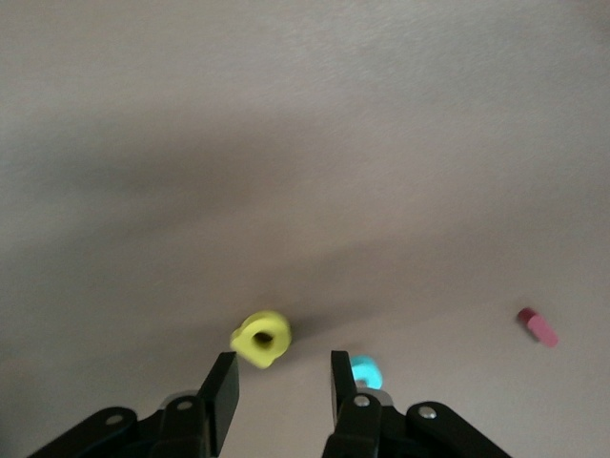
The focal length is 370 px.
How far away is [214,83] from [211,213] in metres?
0.05

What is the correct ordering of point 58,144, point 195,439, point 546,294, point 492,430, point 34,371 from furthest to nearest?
point 492,430 > point 546,294 > point 34,371 > point 58,144 > point 195,439

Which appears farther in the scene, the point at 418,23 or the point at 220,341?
the point at 220,341

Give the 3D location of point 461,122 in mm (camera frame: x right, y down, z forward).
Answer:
(70, -50, 167)

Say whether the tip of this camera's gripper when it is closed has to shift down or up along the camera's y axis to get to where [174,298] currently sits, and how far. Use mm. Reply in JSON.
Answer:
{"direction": "up", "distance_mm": 31}

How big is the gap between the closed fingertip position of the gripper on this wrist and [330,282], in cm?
4.8

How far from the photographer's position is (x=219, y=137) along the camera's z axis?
0.505ft

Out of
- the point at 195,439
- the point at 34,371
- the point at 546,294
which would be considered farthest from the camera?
the point at 546,294

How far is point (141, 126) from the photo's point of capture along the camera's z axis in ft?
0.49

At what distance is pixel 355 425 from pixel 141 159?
0.13 metres

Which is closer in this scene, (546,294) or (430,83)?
(430,83)

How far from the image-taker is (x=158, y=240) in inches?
6.48

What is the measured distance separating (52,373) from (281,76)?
6.94 inches

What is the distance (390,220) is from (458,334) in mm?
83

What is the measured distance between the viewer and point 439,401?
0.726 ft

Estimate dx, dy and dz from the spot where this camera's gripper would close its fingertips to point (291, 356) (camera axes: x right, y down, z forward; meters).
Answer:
(0.001, 0.003, 0.031)

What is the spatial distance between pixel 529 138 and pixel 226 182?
14.3 centimetres

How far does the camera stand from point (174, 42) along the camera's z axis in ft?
0.46

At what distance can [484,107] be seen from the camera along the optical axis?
166 millimetres

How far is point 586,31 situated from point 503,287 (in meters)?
0.12

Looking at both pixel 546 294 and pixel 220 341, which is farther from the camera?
pixel 546 294

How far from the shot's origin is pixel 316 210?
171 mm

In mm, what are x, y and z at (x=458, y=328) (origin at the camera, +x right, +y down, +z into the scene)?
(84, 53, 205)

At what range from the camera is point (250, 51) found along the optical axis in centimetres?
14.5

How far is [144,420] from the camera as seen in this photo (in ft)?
0.38

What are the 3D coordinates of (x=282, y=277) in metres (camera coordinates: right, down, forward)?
(-0.012, 0.021, 0.179)

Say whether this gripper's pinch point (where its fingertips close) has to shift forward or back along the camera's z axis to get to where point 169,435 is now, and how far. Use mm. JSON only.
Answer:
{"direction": "back", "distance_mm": 68}
